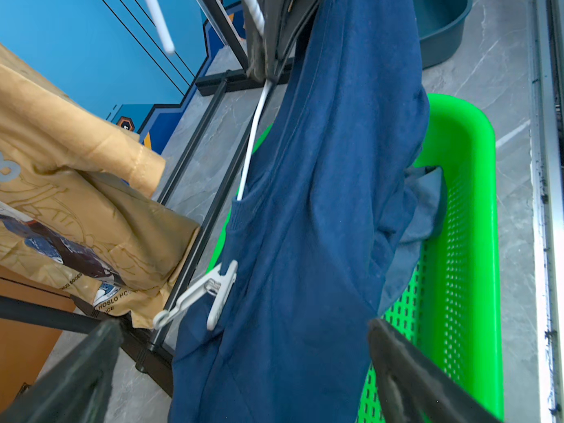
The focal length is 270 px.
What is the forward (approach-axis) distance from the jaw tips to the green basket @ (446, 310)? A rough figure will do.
118 mm
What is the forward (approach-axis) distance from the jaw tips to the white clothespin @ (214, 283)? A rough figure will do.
80 mm
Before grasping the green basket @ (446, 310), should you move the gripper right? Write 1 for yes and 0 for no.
1
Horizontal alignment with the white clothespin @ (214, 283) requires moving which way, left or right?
left
